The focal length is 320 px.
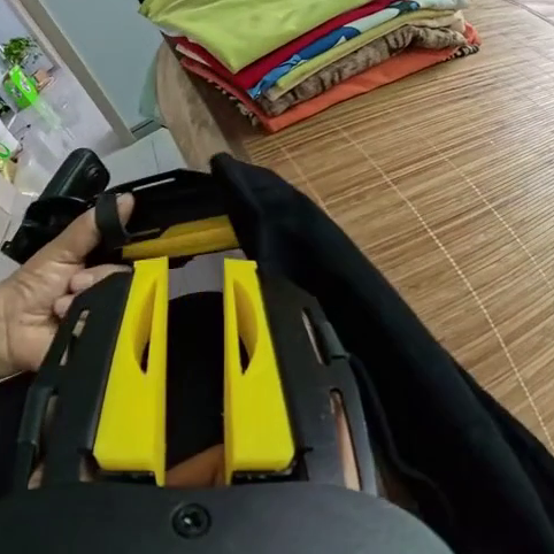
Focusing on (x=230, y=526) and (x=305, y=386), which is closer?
(x=230, y=526)

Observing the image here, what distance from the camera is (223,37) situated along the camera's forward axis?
13.67 inches

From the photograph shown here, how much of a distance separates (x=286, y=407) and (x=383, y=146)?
38.5 cm

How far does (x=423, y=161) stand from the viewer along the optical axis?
0.361 metres

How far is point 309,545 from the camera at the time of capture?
4.3cm

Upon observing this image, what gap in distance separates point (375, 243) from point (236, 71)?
0.850 feet

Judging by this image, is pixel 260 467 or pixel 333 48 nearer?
pixel 260 467

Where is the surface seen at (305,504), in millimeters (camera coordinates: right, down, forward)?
(7, 39, 49)

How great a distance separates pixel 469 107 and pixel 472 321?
30.7cm

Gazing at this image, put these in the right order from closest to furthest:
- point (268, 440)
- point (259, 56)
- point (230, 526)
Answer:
point (230, 526), point (268, 440), point (259, 56)

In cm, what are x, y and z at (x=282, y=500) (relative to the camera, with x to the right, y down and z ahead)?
(0.3, 3.8, 4.9)

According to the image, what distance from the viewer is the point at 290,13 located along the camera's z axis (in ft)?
1.132

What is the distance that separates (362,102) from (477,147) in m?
0.167

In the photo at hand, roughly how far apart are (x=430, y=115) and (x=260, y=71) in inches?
9.16

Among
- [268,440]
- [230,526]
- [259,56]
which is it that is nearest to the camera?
[230,526]

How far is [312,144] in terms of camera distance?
0.402 meters

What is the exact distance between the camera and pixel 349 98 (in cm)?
43.2

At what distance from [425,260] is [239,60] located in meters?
0.308

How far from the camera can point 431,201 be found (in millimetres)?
336

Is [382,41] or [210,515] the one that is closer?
[210,515]

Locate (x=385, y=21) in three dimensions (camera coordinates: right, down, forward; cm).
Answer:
(16.8, -34.0, 35.6)

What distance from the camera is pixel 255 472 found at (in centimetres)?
6.2

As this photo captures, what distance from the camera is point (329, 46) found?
36.1 centimetres
